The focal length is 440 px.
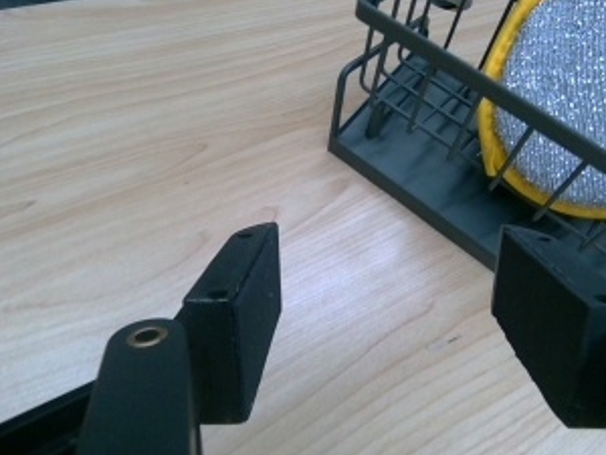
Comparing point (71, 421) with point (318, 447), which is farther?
point (318, 447)

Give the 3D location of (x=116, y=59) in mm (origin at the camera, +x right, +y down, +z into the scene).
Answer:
(-129, -117, 320)

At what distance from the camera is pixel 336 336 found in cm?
22.4

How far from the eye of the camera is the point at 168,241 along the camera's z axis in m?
0.246

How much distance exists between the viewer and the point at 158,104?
301mm

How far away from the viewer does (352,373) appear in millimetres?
215

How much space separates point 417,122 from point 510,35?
6.4 centimetres

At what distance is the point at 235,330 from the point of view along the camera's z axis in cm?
7.4

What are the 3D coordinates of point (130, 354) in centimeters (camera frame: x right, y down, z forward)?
(-2.5, 1.8, 6.5)

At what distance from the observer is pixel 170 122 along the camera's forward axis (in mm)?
293

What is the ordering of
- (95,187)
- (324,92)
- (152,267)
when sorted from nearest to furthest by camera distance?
(152,267), (95,187), (324,92)

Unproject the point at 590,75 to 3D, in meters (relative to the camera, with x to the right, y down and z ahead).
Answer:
(0.134, -0.071, 0.192)

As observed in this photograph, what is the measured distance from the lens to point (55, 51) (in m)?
0.320

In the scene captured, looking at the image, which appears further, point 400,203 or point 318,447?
point 400,203

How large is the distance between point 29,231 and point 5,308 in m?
0.043

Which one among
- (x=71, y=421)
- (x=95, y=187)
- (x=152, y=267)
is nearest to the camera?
(x=71, y=421)

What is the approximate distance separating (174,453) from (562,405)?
0.064 meters

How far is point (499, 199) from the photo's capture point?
254 mm

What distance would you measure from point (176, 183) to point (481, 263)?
0.614ft

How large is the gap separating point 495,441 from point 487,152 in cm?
14.3

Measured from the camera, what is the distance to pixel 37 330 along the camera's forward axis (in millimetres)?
216

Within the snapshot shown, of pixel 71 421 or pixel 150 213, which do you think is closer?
pixel 71 421
